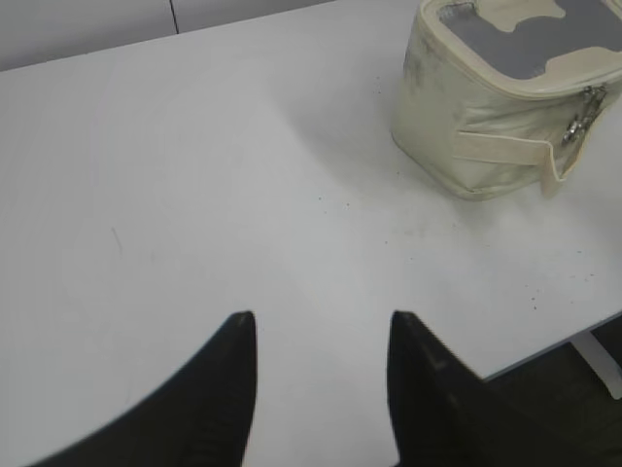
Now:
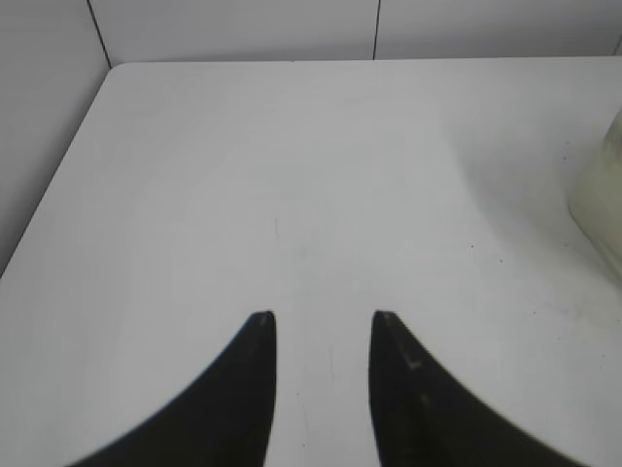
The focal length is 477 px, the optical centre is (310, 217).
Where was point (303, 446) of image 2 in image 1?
hidden
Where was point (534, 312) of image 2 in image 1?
[386, 242]
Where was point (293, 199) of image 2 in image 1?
[130, 202]
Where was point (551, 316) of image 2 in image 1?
[401, 240]
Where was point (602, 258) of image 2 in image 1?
[429, 175]
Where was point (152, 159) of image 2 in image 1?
out of view
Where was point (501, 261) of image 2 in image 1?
[348, 203]
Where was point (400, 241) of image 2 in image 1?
[253, 213]
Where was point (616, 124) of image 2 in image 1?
[407, 52]
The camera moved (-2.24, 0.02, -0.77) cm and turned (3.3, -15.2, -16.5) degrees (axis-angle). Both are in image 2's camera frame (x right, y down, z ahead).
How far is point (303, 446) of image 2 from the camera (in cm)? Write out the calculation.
In image 1: hidden, so can't triangulate
Estimated depth ≈ 33.5 cm
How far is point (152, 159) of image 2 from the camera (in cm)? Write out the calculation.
In image 1: out of view, so can't triangulate
Estimated depth ≈ 54.3 cm
